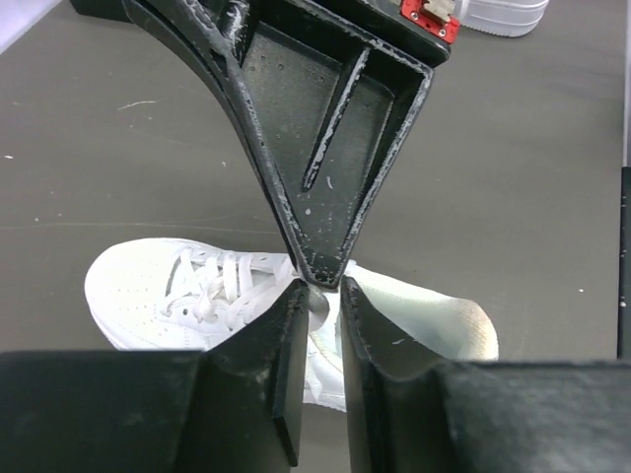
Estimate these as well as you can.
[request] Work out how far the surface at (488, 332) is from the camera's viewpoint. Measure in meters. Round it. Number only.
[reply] 0.19
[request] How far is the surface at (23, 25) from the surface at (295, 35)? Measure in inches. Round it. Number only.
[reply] 22
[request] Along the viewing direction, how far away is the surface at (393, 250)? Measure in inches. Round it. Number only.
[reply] 13
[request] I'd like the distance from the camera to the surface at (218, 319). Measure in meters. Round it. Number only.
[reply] 0.23
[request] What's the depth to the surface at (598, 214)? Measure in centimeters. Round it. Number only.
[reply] 36
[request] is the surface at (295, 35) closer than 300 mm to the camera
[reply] yes
